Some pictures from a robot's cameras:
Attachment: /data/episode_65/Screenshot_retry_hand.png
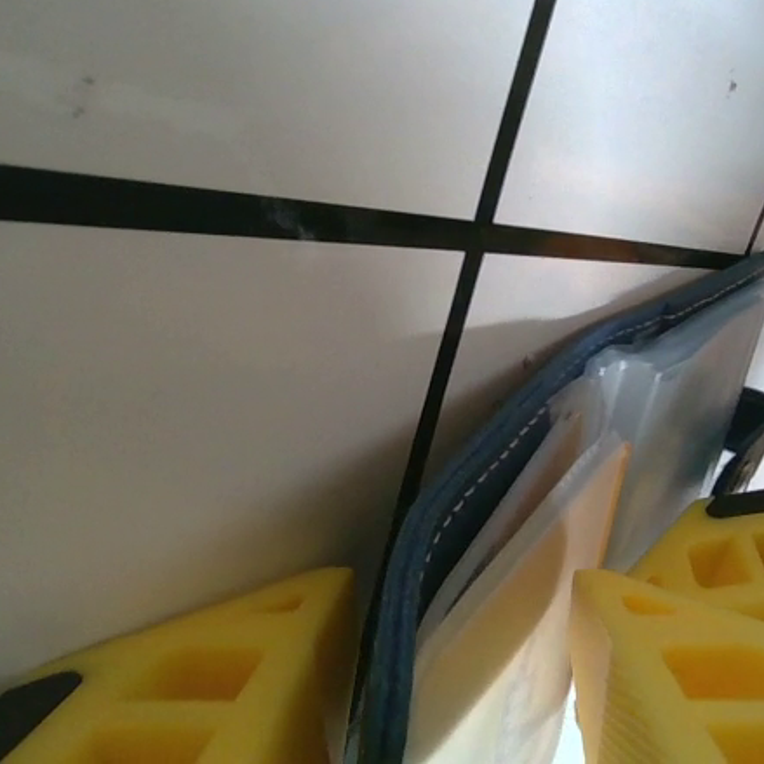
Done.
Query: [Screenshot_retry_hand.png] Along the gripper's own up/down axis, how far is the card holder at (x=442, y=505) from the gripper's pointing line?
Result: Up: 0.6 in.
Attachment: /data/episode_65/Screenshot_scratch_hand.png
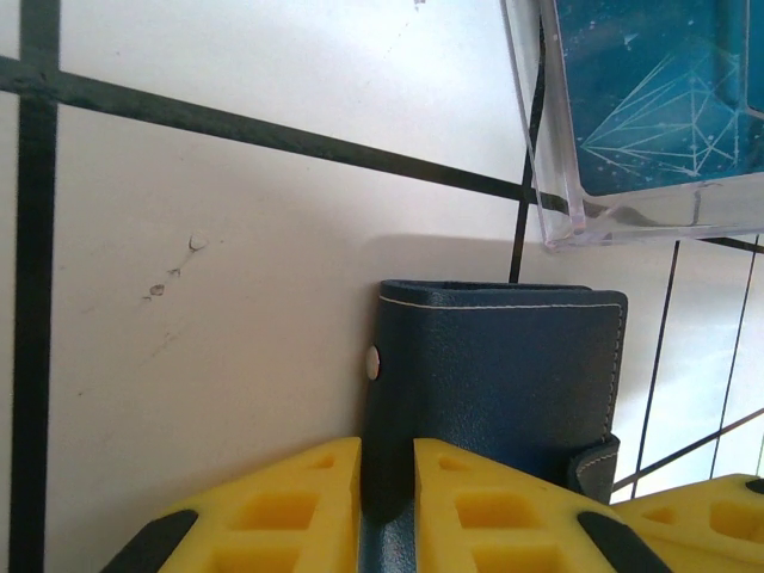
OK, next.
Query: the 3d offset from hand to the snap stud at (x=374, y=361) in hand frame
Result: Left: 0.1 in, then up: 0.8 in, then forward: 0.2 in.
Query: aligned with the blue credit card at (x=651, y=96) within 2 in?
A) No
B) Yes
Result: A
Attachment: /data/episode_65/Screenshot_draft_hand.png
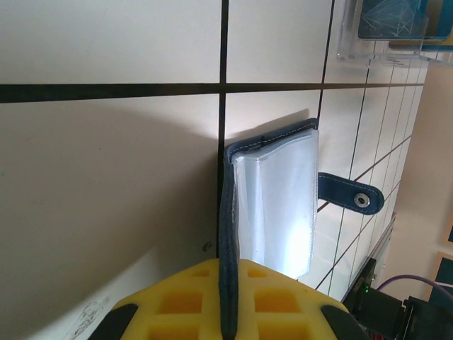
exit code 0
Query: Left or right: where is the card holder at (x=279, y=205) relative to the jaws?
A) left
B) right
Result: B
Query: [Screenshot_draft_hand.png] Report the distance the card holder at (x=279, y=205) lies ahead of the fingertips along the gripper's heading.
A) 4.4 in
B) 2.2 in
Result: B
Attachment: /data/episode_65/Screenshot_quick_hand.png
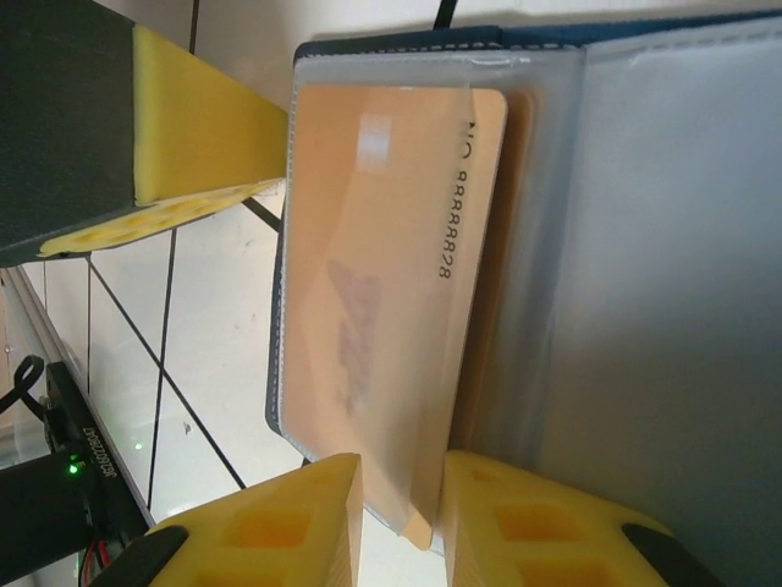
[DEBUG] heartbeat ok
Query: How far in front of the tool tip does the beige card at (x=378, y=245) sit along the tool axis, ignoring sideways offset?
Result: 0.8 in.
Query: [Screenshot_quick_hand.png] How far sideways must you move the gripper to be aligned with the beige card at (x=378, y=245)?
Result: Left: 0.2 in.
